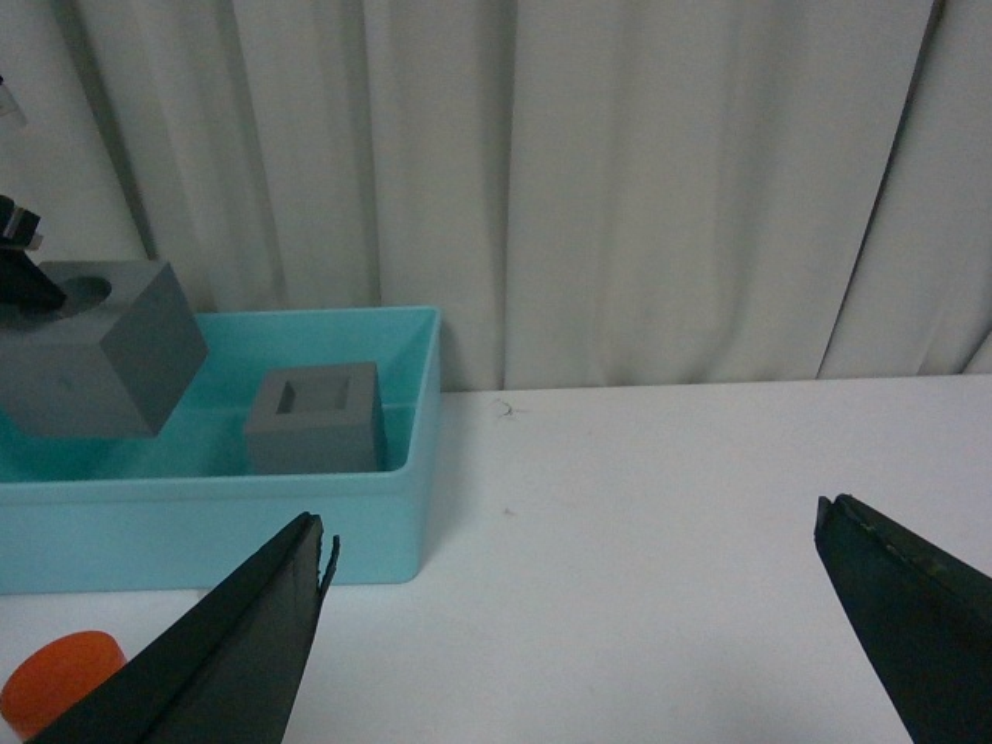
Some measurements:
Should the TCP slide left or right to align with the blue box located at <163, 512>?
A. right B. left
B
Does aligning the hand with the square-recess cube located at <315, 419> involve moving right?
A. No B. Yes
A
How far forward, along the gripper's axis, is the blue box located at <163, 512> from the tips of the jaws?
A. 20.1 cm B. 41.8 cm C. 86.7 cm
A
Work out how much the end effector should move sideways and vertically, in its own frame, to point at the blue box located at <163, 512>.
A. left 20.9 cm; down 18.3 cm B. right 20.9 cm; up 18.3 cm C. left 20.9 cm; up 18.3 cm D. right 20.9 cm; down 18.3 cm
A
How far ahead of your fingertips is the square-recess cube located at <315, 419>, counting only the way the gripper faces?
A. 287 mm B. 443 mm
A
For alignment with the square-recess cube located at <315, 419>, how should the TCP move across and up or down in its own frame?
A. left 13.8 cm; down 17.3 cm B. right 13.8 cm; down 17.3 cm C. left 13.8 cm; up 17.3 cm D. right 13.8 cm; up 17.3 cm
A
